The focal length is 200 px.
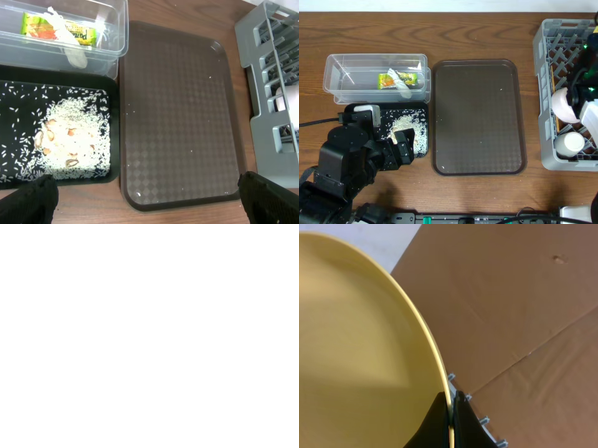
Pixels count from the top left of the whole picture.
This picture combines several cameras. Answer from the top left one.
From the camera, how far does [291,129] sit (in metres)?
0.44

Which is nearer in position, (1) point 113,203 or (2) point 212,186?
(1) point 113,203

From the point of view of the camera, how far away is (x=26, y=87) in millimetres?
346

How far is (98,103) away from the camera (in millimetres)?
388

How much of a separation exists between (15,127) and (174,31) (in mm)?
402

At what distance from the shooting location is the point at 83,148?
1.157 feet

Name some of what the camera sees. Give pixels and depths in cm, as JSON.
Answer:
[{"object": "rice", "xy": [77, 143], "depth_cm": 35.0}]

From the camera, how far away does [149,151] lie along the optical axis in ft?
1.32

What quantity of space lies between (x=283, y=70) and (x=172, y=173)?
504 mm

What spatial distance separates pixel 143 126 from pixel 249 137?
0.29m

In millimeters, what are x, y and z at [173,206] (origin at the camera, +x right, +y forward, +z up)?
(45, 385, -180)

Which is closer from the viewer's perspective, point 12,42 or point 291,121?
point 12,42

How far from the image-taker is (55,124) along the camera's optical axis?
13.62 inches

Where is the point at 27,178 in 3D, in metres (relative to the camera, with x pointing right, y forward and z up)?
(-0.190, 0.310, -0.105)

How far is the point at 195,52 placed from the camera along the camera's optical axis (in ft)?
1.73

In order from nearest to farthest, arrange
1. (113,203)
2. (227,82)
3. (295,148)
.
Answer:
1. (113,203)
2. (295,148)
3. (227,82)

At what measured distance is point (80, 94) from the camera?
379mm

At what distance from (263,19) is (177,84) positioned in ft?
1.00
